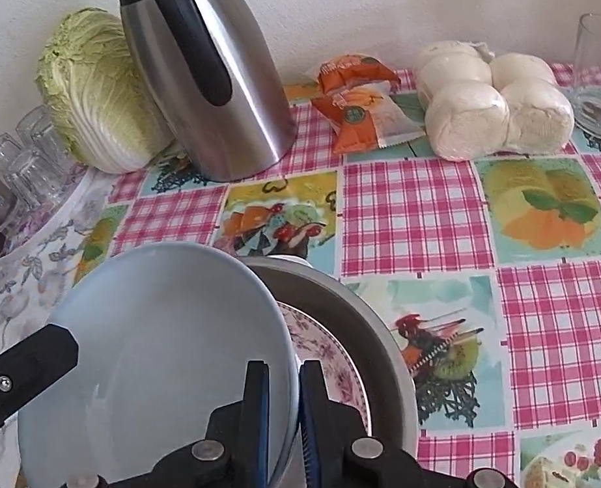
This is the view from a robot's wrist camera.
Where along the depth axis is the point at (405, 275), counting from the camera? Tell me briefly. Answer: Somewhere near 30.0 cm.
How far is the point at (16, 329) from where the picture was taken? Tell me briefly. Answer: Estimated at 37.6 cm.
Tell me how far into the scene the point at (258, 205) sits, measured from the camera. Tell me briefly. Answer: Somewhere near 38.4 cm.
